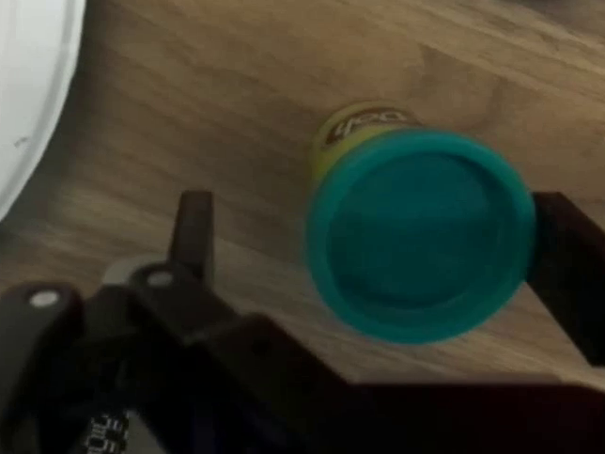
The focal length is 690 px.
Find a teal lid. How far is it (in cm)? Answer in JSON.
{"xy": [423, 202], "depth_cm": 15.4}
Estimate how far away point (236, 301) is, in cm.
21.6
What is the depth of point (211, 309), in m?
0.107
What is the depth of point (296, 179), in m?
0.205
